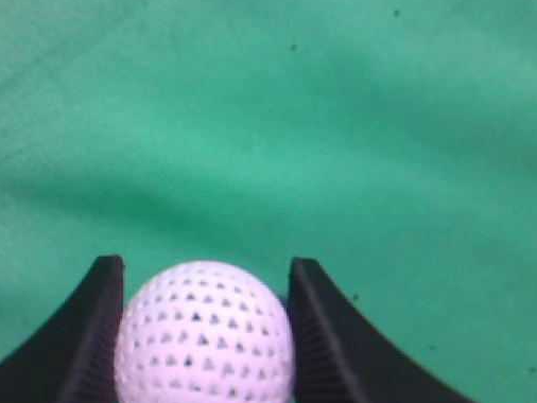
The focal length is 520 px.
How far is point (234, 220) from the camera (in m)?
0.143
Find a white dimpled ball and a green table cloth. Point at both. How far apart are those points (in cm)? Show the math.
White dimpled ball: at (206, 366), depth ≈ 9.5 cm
Green table cloth: at (258, 95), depth ≈ 14.0 cm
Difference in the image plane ≈ 5.7 cm
Depth difference = 14.0 − 9.5 = 4.5 cm
Total distance = √(difference in the image plane² + depth difference²) = √(5.7² + 4.5²) = 7.3 cm
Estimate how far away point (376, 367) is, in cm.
7.6
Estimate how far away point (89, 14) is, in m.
0.140
